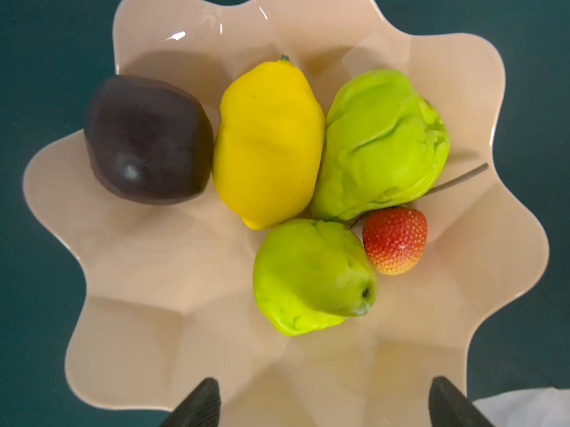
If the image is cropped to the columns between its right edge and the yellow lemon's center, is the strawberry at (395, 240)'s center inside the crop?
yes
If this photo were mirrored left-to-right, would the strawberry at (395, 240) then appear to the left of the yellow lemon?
yes
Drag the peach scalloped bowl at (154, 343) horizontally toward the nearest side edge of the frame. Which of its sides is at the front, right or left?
left
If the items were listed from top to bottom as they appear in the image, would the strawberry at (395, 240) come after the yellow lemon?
yes
